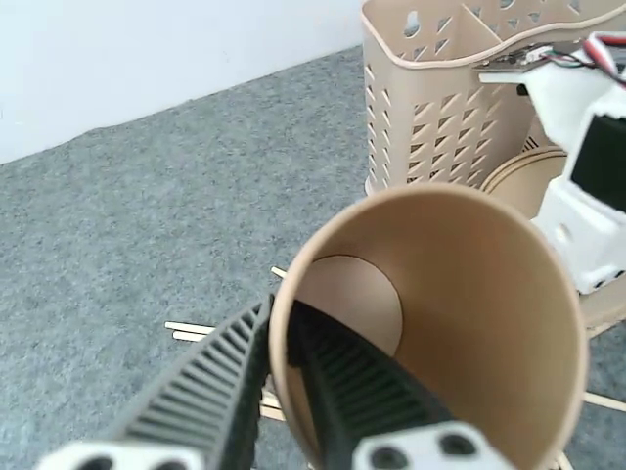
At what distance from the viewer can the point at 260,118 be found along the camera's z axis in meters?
0.46

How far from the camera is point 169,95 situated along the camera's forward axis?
47.7 cm

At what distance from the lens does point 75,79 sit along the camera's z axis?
0.43 m

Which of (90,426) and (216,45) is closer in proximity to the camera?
(90,426)

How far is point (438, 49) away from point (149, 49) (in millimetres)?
284

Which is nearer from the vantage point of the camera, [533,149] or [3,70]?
[533,149]

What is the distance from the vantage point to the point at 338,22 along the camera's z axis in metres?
0.48

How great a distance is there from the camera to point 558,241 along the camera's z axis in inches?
7.52

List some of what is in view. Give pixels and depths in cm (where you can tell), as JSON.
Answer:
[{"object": "perforated basket", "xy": [440, 109], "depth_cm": 25.3}, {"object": "brown paper cup", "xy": [440, 313]}]

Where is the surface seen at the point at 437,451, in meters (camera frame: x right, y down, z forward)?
(0.021, 0.036, 0.073)

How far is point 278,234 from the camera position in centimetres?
37.1

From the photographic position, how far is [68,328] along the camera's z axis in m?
0.35

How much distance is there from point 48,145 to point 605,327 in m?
0.53

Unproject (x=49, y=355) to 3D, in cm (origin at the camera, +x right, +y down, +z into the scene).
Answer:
(-19.8, 9.1, 33.5)

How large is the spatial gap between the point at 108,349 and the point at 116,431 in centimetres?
28.0

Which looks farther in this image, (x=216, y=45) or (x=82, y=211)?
(x=216, y=45)

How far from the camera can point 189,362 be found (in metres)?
0.10
